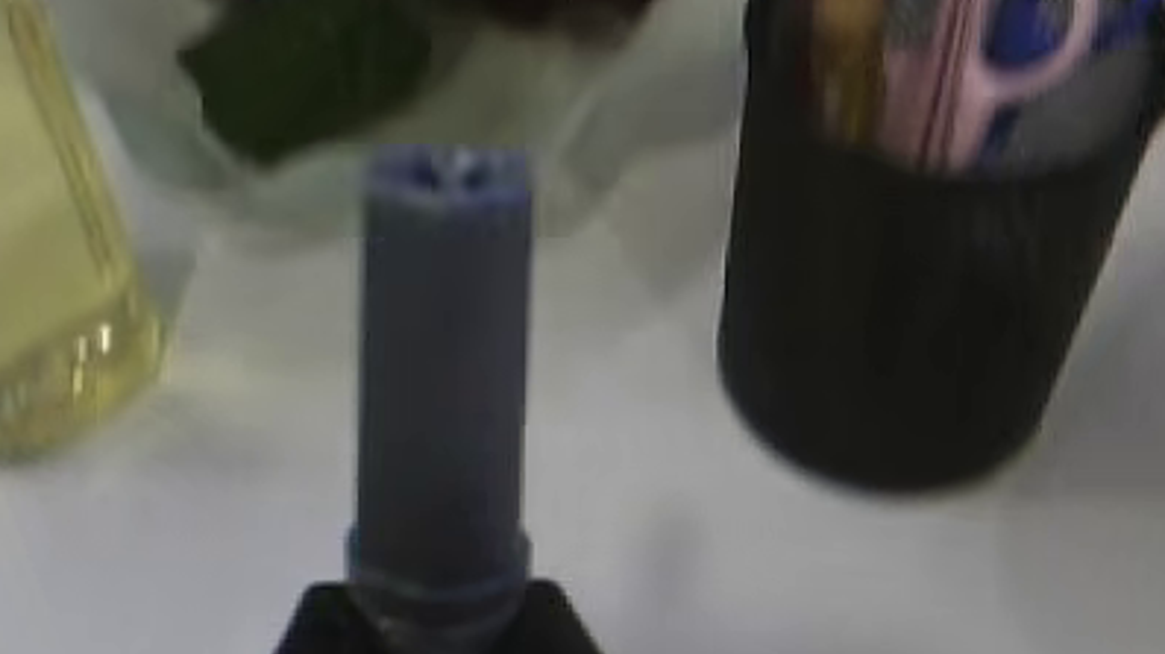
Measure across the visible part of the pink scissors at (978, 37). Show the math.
True size ≈ 3.6 cm
Edge pixels: (903, 31), (1090, 47)
Size in the image = sqrt((1090 - 903)^2 + (47 - 31)^2) = 188 px
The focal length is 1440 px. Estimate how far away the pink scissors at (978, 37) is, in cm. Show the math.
Depth = focal length * true size / size in the image = 1440 * 3.6 / 188 = 27.6 cm
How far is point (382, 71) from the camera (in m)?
0.40
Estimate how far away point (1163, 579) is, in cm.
32.0
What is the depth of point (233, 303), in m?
0.39
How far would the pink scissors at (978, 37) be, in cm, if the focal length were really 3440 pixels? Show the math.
Depth = focal length * true size / size in the image = 3440 * 3.6 / 188 = 65.9 cm
